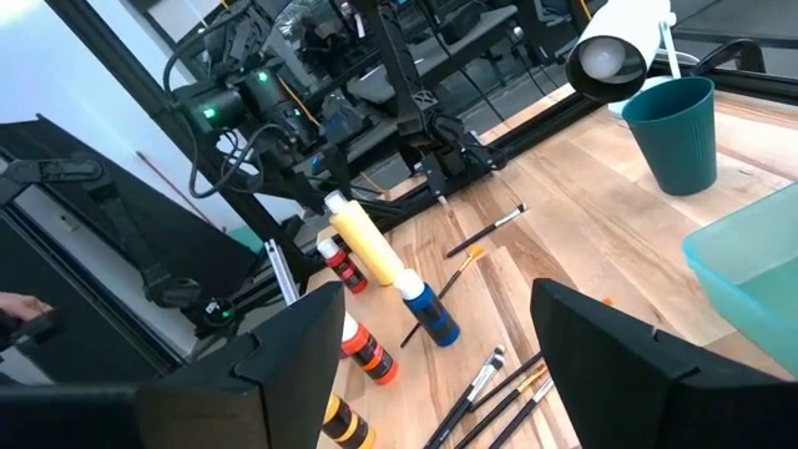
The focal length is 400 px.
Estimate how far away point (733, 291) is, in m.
0.273
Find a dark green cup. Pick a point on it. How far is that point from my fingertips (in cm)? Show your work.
Where the fingertips would meet: pixel (445, 292), depth ~ 10.9 cm
Dark green cup: pixel (675, 125), depth ~ 38.9 cm
Forward = object depth - fingertip depth = 38.9 - 10.9 = 28.0 cm
Right of the fingertips ~ 25.1 cm
Down from the fingertips ~ -11.4 cm
Distance = sqrt(forward**2 + right**2 + down**2) = sqrt(28.0**2 + 25.1**2 + (-11.4)**2) = 39.3 cm
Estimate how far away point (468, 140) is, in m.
0.776
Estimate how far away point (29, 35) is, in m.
2.779
